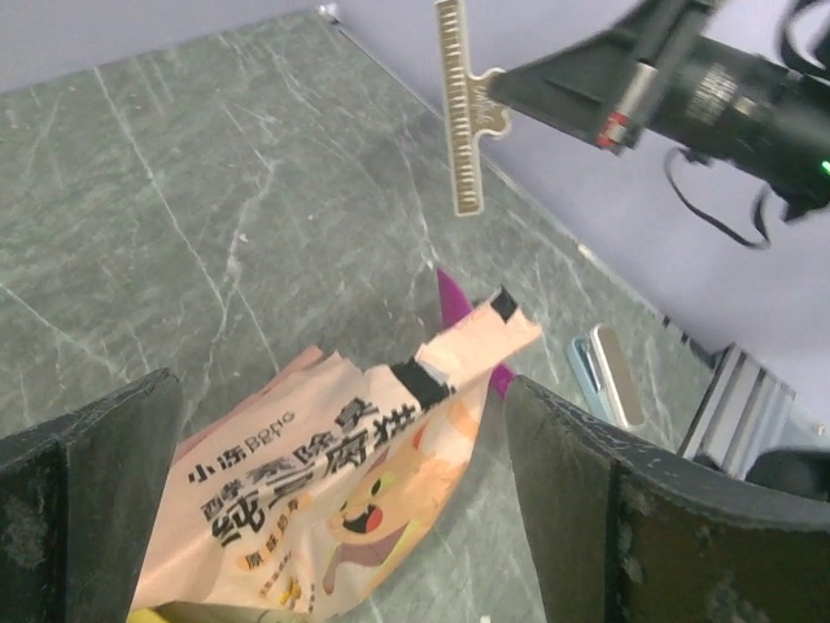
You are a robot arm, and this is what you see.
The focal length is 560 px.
**Question:** Distance from the end of the fingers to the pink-beige printed plastic bag at (x=318, y=479), please. Measure in centimeters.
**Answer:** 15.4cm

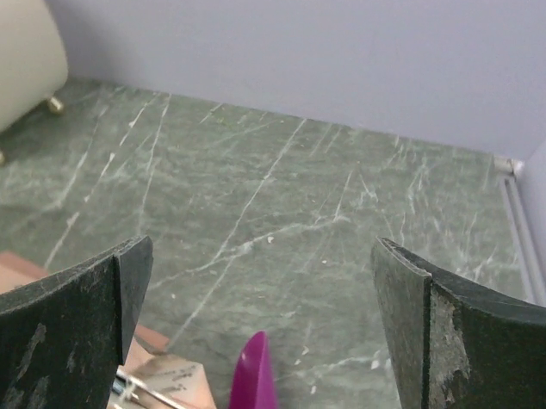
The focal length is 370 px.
**Question:** Distance from the end of the fingers to the magenta scoop at (x=251, y=389), please. Measure in centimeters.
**Answer:** 24.6cm

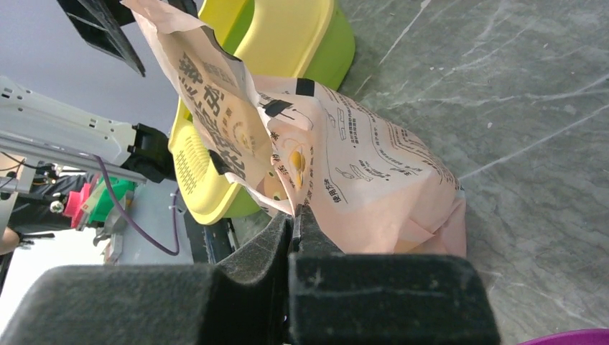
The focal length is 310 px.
**Question:** Distance from the end of the fingers to the pink-beige printed plastic bag at (x=354, y=167), please. Measure in centimeters.
**Answer:** 5.0cm

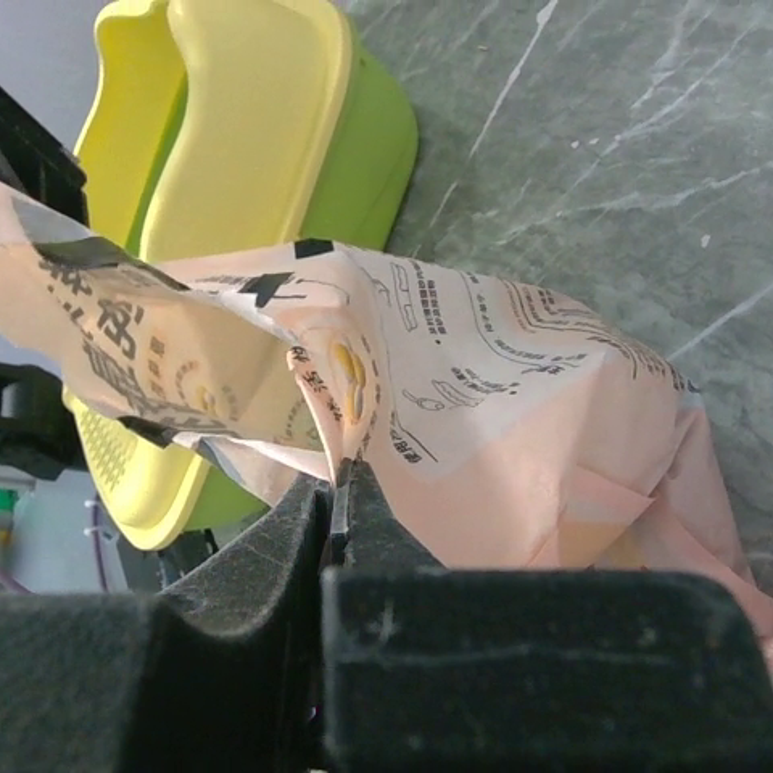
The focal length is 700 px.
**Question:** Distance from the end of the fingers to the pink-beige printed plastic bag at (x=316, y=353), please. Measure in centimeters.
**Answer:** 2.6cm

